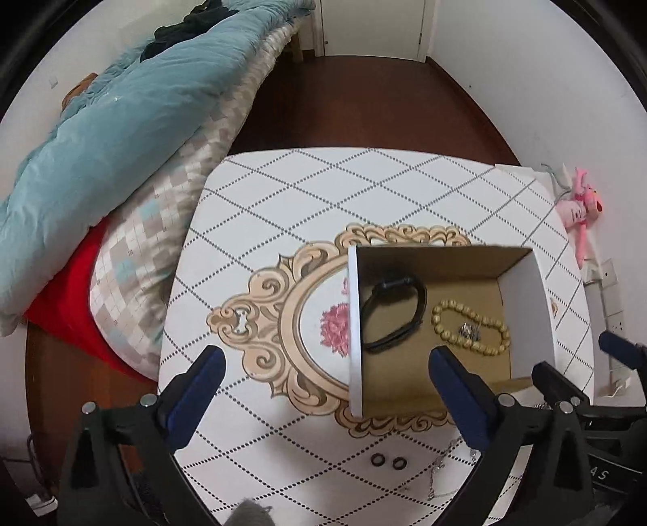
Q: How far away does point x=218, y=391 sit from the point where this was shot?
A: 8.1 in.
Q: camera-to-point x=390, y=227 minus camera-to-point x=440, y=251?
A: 3.3 in.
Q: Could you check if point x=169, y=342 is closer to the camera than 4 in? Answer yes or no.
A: No.
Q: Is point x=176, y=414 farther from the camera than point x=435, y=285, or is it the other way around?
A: Point x=435, y=285.
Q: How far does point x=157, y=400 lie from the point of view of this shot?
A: 2.5 in.
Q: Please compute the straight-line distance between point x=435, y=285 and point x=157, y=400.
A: 9.6 in.
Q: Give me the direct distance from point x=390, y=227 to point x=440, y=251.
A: 3.6 in.
